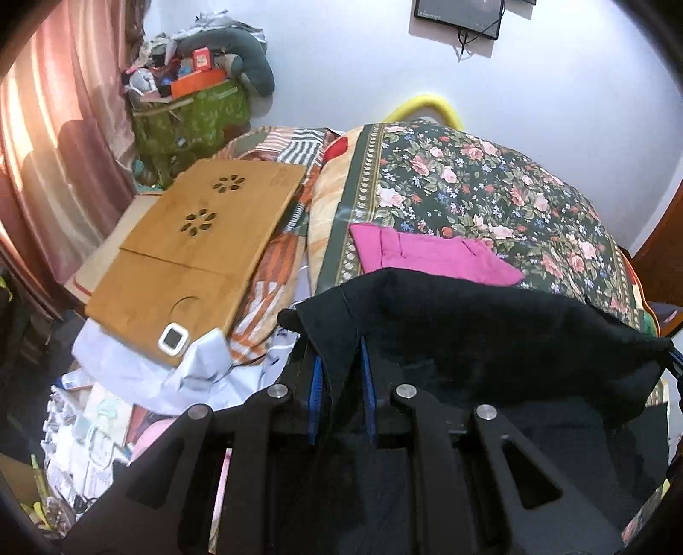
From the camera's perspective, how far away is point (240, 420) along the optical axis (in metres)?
0.062

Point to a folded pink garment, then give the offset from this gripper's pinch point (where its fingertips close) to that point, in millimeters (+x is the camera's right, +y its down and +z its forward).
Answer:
[431, 254], offset (147, -68, 279)

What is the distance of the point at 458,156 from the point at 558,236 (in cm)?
30.4

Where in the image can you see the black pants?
(491,333)

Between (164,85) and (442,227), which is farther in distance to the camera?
(164,85)

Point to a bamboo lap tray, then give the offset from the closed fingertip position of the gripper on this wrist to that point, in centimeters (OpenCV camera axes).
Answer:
(192,252), offset (-26.4, -7.5, 27.9)

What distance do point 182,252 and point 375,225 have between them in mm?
342

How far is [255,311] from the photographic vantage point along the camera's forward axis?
0.400 meters

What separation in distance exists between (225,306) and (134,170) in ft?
4.083

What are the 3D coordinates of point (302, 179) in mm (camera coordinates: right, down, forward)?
(-91, -221, 578)

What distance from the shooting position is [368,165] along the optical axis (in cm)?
51.7

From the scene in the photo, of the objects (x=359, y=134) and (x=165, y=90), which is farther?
(x=165, y=90)

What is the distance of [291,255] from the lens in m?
0.489

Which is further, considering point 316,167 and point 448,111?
point 448,111

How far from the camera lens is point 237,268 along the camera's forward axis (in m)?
0.402

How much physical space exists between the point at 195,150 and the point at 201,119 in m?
0.179

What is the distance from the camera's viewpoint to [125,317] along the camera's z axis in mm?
322

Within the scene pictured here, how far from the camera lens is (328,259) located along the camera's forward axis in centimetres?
38.2

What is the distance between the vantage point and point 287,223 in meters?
0.573

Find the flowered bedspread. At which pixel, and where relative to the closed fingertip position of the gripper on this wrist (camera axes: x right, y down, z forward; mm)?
(470, 188), offset (289, -230, 386)

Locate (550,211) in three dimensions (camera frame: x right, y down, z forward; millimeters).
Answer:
(517, -156, 482)
